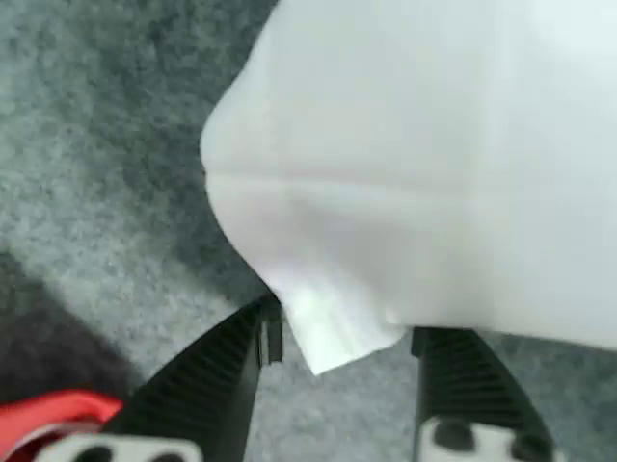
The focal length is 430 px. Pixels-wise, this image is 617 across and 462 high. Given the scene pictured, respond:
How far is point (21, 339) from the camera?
124 mm

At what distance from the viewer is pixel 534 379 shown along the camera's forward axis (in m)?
0.14

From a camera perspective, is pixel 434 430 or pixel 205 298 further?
pixel 205 298

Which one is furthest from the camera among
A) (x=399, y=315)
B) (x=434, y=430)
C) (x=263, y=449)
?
(x=263, y=449)

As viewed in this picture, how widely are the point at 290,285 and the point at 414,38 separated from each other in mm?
64

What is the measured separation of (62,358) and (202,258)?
5.4 cm

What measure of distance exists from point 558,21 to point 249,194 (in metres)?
0.08

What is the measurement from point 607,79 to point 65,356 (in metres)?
0.15

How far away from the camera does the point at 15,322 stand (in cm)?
12.2

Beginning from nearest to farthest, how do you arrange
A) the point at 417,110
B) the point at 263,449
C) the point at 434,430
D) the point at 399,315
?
1. the point at 434,430
2. the point at 417,110
3. the point at 399,315
4. the point at 263,449

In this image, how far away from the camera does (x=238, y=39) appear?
0.312 ft

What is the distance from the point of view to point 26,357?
5.00 inches

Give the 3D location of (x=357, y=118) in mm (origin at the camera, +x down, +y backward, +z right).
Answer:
(-25, -95, 11)

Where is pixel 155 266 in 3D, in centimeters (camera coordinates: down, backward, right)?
(0.9, -11.6, -4.0)

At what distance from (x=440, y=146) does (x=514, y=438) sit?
2.33 inches

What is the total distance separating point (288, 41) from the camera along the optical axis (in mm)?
91

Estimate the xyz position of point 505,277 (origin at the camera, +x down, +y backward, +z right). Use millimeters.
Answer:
(11, -110, 50)

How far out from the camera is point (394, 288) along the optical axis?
113 mm

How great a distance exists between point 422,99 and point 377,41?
0.051ft

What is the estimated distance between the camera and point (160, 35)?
94mm

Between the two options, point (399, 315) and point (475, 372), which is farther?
point (399, 315)

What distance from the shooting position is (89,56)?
0.314 ft

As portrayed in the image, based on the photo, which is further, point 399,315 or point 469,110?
point 399,315
